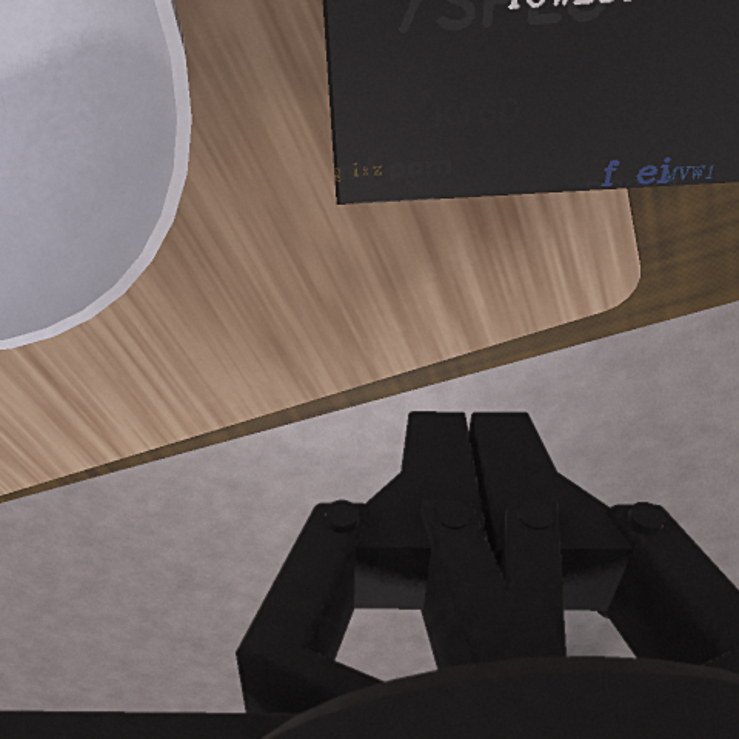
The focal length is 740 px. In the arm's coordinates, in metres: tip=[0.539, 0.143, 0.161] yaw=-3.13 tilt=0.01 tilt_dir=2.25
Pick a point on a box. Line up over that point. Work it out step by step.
Box: at (570, 93)
Going straight down, the gripper lands at: (409, 142)
Gap right in the picture ≈ 0.025 m
Gap up in the picture ≈ 0.036 m
Picture right, in the arm's axes = (cos(yaw), sin(yaw)) = (cos(-3.13), sin(-3.13)) = (-1.000, -0.012)
Picture up, in the arm's axes = (-sin(yaw), cos(yaw)) = (0.012, -1.000)
Move = gap right × picture right + gap up × picture up = 0.025 × (-1.000, -0.012) + 0.036 × (0.012, -1.000) = (-0.025, -0.036) m
Target = tip + move = (0.539, 0.143) + (-0.025, -0.036) = (0.514, 0.107) m
Distance to move = √((-0.025)² + (-0.036)²) = 0.044 m
Already lined up (within 0.02 m)? 0.044 ≥ 0.02, so no
